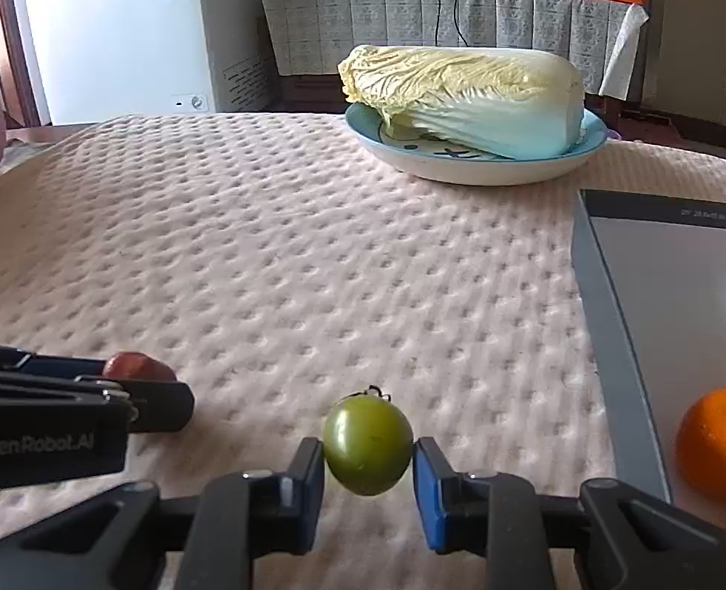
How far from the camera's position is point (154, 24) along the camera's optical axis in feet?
5.172

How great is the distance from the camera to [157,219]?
362 millimetres

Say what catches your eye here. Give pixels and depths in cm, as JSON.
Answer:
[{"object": "quilted tabletop", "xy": [283, 276], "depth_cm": 29.4}, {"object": "green fruit", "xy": [368, 444], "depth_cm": 13.3}]

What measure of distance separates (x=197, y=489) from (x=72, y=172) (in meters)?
0.393

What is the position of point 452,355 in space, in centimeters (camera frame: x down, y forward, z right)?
(2.7, 23.9, 4.0)

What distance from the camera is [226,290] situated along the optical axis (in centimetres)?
28.6

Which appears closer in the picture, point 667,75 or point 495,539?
point 495,539

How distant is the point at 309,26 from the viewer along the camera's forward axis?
5.562 feet

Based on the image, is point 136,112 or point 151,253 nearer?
point 151,253

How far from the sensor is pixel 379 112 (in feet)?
1.417

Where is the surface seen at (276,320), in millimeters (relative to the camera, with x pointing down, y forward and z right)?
(12, 264, -42)

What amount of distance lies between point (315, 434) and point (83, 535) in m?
0.139

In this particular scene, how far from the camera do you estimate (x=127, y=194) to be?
398 mm

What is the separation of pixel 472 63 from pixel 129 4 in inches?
65.87

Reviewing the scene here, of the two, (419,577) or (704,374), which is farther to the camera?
(704,374)

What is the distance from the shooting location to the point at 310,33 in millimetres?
1712

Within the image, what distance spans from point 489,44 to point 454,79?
4.461 feet

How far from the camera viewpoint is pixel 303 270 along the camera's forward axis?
30.1 centimetres
